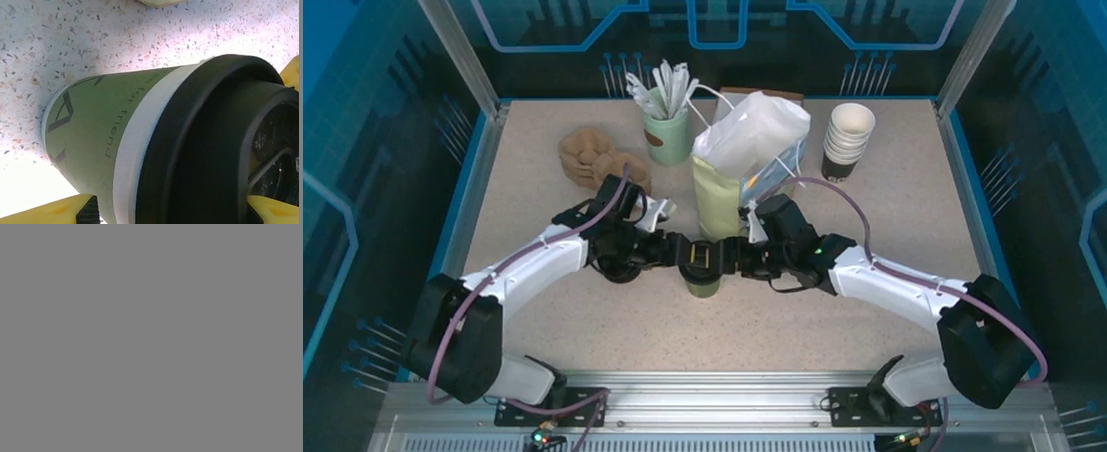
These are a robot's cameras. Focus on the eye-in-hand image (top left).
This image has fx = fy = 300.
1. What is the distance that the fingertips are from the black lid at (225, 171)?
0.027m
